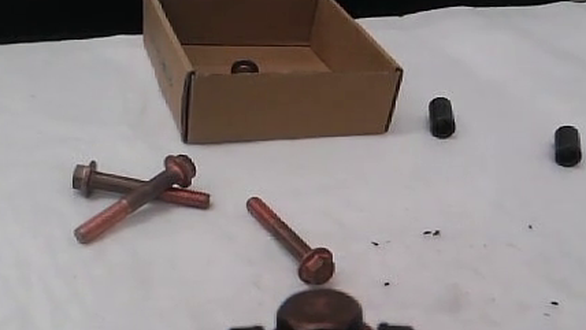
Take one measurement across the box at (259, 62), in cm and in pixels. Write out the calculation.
Physical span: about 16.9 cm
Endpoints: (152, 62), (395, 62)
Apparent span = 395 - 152 = 243 px
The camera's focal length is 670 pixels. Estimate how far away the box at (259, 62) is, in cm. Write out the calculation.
Distance from the camera = focal length * physical span / apparent span = 670 * 16.9 / 243 = 46.6 cm
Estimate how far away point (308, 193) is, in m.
0.40
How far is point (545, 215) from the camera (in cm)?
42.3
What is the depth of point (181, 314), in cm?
30.6
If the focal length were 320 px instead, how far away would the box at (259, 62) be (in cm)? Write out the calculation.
Distance from the camera = focal length * physical span / apparent span = 320 * 16.9 / 243 = 22.3 cm
